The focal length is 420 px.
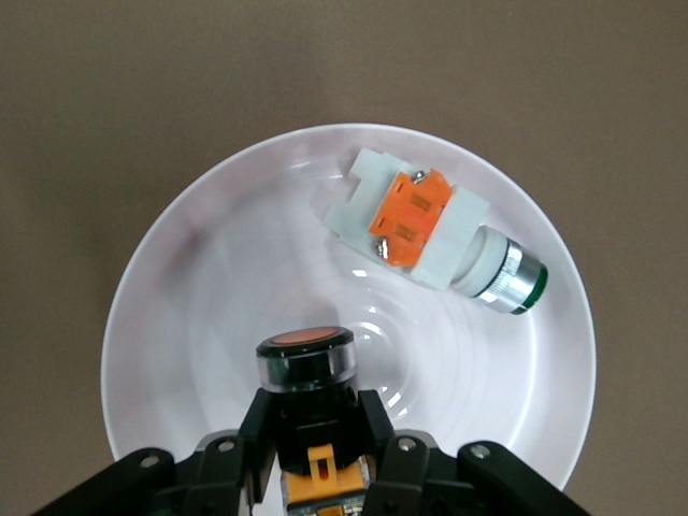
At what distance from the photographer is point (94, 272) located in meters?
0.160

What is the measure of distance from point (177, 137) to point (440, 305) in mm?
125

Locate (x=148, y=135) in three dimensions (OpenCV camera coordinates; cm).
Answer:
(-7.7, -4.8, 16.1)

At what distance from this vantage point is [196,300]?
0.161 meters

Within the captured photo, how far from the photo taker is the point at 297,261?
0.166m

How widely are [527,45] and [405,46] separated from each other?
0.174 feet

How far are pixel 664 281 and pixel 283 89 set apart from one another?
7.34 inches

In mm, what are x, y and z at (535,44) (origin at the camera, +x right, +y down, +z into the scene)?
(81, -92, 177)

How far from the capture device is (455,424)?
0.174 metres

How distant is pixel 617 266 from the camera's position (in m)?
0.183

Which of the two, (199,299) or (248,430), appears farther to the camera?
(199,299)

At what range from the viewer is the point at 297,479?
0.438ft

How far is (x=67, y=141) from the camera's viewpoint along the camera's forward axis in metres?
0.158

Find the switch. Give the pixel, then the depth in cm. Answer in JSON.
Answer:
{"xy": [305, 364], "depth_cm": 13.5}

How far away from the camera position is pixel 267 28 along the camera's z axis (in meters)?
0.165

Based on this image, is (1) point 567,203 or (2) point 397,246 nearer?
(2) point 397,246

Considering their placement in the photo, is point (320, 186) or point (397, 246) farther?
point (320, 186)

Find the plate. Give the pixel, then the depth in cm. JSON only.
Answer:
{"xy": [162, 321], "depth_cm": 15.8}

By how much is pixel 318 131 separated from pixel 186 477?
11.7cm
